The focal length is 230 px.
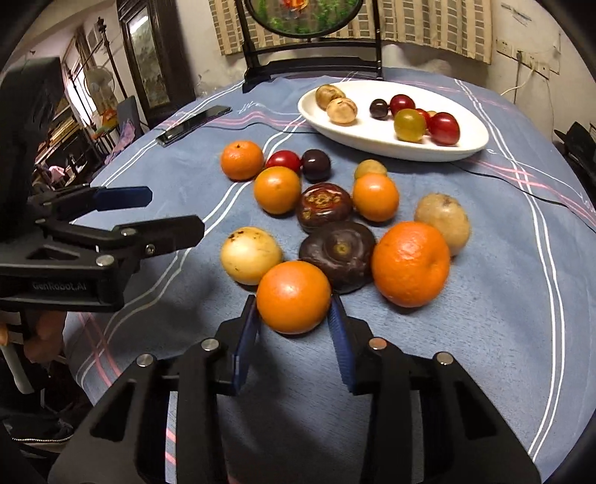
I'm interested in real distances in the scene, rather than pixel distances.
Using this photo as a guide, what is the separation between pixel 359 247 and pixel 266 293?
5.8 centimetres

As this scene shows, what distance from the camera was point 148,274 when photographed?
16.6 cm

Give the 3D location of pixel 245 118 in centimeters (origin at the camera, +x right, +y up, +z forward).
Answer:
(-8.0, 20.3, 32.9)

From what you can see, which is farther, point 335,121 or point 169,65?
point 169,65

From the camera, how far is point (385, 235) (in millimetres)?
114

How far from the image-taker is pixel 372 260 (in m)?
0.118

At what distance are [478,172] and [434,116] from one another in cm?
8.0

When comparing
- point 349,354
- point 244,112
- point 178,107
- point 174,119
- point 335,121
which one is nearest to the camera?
point 349,354

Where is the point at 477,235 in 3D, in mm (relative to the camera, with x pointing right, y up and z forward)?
(142, 6, 137)

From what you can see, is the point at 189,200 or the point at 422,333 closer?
the point at 422,333

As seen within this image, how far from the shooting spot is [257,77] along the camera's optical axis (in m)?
0.513

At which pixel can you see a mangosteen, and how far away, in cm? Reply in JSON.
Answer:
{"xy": [337, 255], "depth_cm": 12.8}

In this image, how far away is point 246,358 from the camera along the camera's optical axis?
7.9 cm

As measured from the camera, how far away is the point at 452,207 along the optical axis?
0.361ft

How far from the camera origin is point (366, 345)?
0.248 ft

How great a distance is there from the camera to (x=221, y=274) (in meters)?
0.155

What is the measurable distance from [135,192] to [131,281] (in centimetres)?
7.8

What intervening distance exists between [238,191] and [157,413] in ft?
0.639
